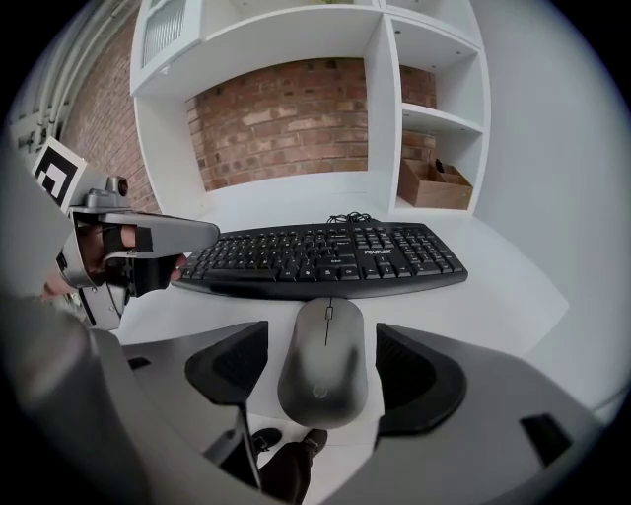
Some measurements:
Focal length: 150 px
At which pixel can you see a keyboard, and how far away, in centimetres?
(324,257), 19.3 cm
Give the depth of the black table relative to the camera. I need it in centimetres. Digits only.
not in this picture
